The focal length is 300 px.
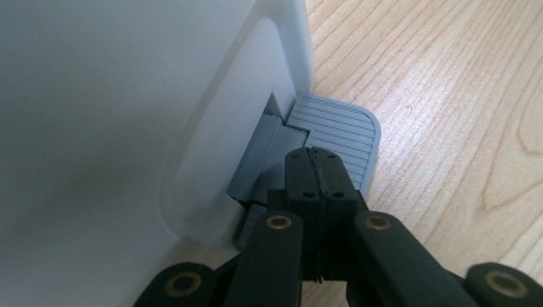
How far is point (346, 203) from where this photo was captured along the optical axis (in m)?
0.07

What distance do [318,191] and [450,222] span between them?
0.06m

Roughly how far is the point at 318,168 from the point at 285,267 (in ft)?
0.12

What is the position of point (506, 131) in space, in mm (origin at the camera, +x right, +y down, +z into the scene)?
(91, -8, 114)

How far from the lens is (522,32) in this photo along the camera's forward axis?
0.424 feet

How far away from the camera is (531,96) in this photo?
0.385ft

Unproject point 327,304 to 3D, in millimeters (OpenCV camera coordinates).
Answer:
(20, 53, 104)

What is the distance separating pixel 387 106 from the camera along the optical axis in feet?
0.43

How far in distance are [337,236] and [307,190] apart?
0.54 inches

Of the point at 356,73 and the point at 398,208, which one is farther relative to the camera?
the point at 356,73

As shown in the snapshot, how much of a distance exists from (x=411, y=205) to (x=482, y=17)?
0.10 meters

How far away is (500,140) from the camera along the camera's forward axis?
0.373 ft

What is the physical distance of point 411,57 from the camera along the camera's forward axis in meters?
0.14

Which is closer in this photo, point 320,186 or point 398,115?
point 320,186

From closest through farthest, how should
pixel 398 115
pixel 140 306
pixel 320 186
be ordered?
1. pixel 140 306
2. pixel 320 186
3. pixel 398 115

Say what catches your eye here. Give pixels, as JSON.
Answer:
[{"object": "pedal", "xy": [337, 133]}]

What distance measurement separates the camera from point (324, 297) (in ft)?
0.35

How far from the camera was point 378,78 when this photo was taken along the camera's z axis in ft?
0.45
